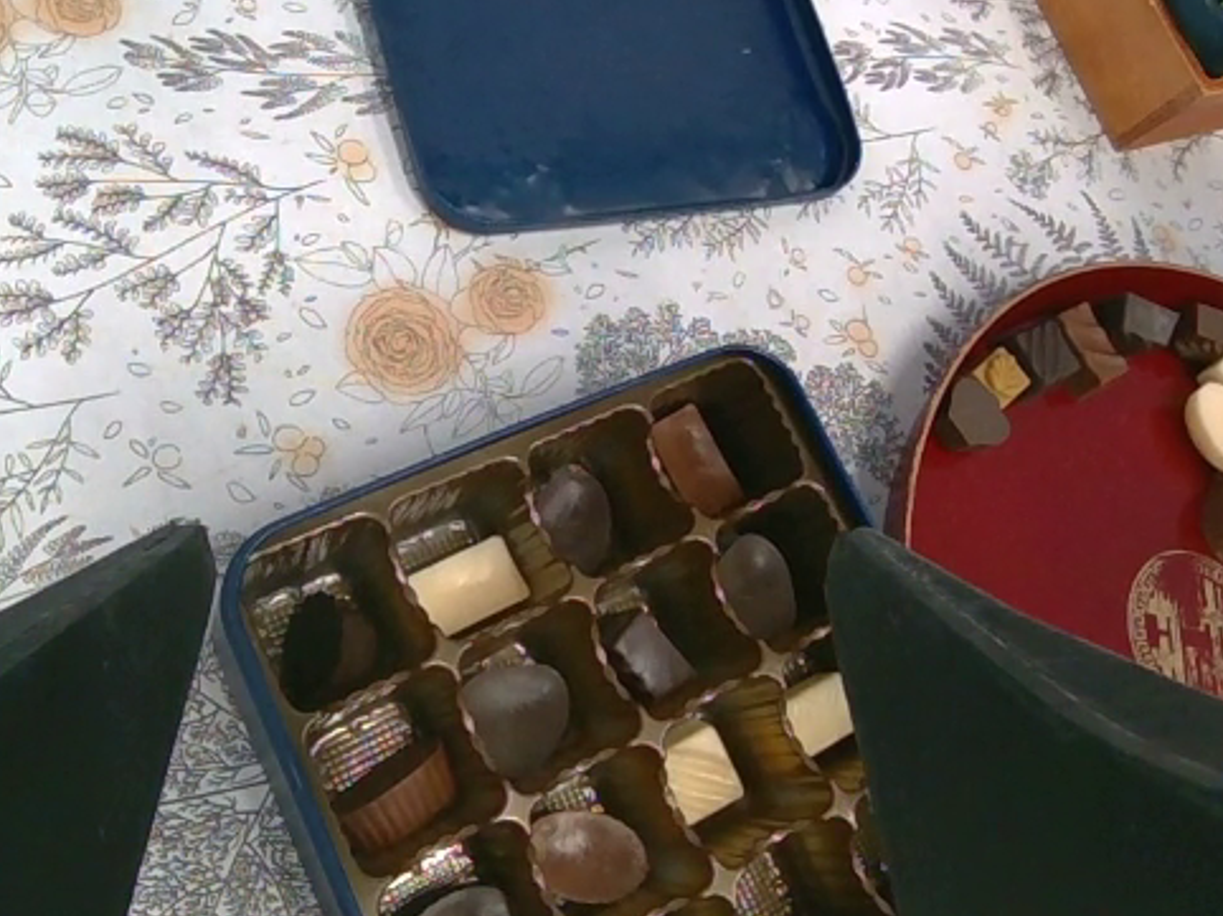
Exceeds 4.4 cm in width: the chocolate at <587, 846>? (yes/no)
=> No.
